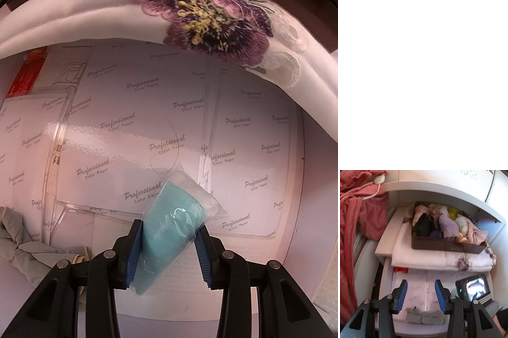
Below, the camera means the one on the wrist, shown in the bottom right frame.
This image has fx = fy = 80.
What's the camera's distance to the dark box at column 446, row 245? Measure in inches. Number only.
=> 8.8
For this image, determine the depth of the folded floral cloth at column 435, row 259. Measure in inches. Number only.
=> 9.1
I want to know how far the surface at column 371, row 229 is from the camera. Measure in inches. Number only.
=> 8.8
Need the camera-distance difference: the surface at column 412, row 193 minus the surface at column 402, row 315. Measure in inches. Number only.
=> 5.2
What distance separates the surface at column 481, row 251 from the camera? Measure in inches. Number only.
=> 9.6
